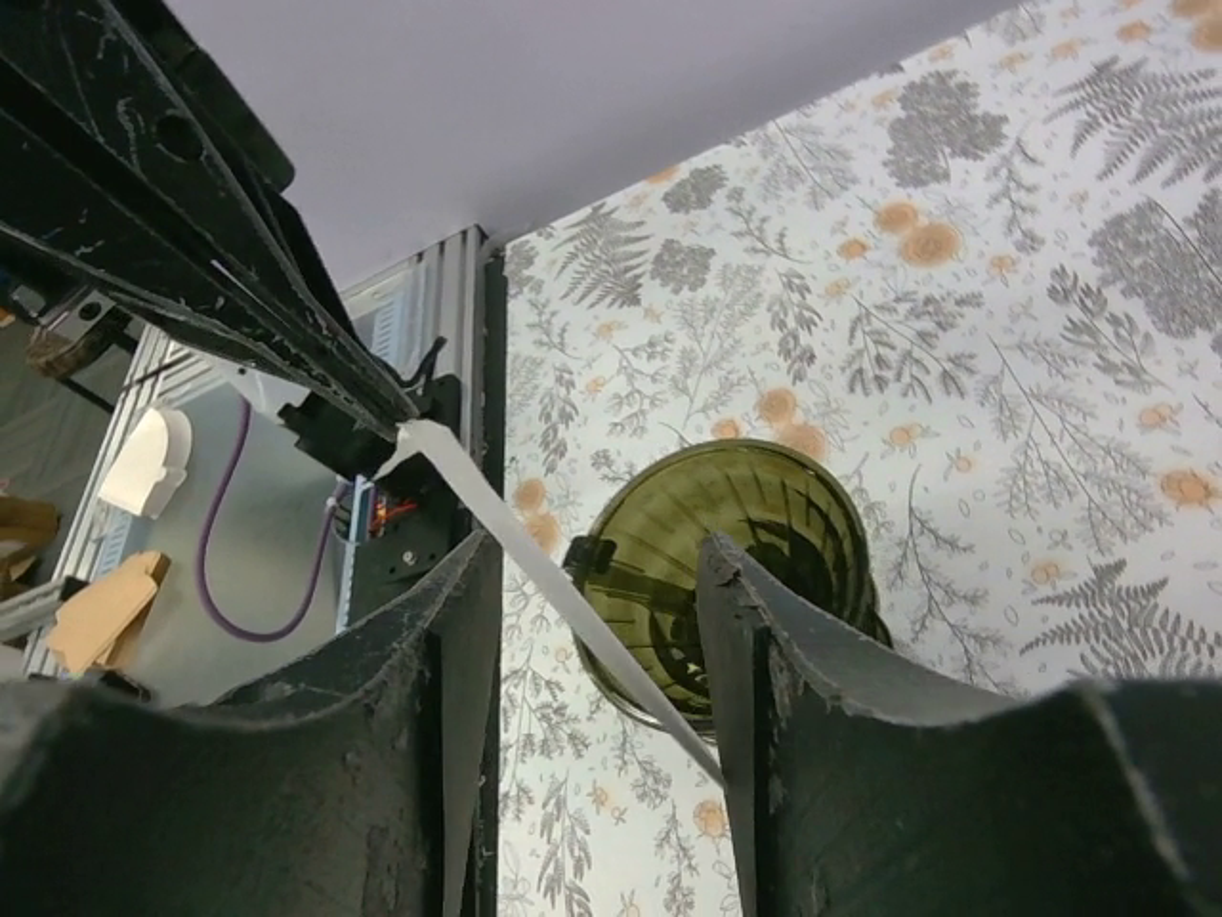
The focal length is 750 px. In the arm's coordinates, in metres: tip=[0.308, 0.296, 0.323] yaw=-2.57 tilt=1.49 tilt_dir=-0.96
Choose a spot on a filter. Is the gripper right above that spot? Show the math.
Filter: pixel (753, 491)
Spot straight below the gripper: (847, 797)
Gap right in the picture ≈ 0.009 m (as if seen from straight overhead; perspective puts the point's pixel left of the landing spot)
Gap up in the picture ≈ 0.077 m
Picture right, in the arm's axes = (cos(yaw), sin(yaw)) = (cos(-2.57), sin(-2.57)) = (-0.841, -0.541)
Picture up, in the arm's axes = (-sin(yaw), cos(yaw)) = (0.541, -0.841)
Move = gap right · picture right + gap up · picture up = 0.009 · (-0.841, -0.541) + 0.077 · (0.541, -0.841) = (0.034, -0.070) m
New position = tip + move = (0.308, 0.296) + (0.034, -0.070) = (0.342, 0.226) m
Length of the move = √(0.034² + (-0.070)²) = 0.078 m
Lined up (within 0.02 m)? 0.078 ≥ 0.02, so no
